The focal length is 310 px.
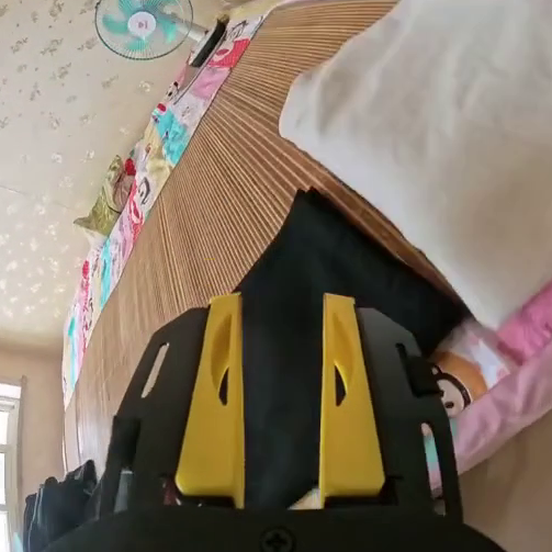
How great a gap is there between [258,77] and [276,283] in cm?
52.3

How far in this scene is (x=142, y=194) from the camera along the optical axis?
1.12m

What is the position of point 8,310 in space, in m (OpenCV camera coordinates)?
(-1.964, 0.198, 1.745)

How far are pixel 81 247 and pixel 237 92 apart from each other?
1.58 m

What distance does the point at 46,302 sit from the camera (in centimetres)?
186.3

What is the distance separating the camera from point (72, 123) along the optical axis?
4.247 ft

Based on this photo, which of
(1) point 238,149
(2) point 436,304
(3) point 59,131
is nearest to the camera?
(2) point 436,304

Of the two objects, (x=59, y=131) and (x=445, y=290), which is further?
(x=59, y=131)

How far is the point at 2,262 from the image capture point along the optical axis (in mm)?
1541

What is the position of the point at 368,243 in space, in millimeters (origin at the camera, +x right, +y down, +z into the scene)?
(81, -30, 265)

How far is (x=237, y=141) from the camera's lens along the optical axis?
58.9cm

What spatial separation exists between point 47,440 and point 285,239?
7.935 feet

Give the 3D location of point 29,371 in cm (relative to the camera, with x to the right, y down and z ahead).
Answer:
(-198.3, 71.2, 191.5)

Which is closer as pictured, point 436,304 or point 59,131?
point 436,304

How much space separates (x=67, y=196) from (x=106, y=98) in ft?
1.98

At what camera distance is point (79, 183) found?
1505mm

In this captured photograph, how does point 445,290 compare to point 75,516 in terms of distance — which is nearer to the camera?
point 445,290

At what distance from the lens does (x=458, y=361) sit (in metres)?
0.19

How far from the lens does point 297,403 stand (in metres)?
0.28

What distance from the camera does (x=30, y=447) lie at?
1534 mm

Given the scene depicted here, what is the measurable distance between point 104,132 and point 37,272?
1.04 meters

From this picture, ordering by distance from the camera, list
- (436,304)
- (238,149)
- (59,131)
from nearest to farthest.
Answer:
(436,304) → (238,149) → (59,131)

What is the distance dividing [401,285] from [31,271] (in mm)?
2252
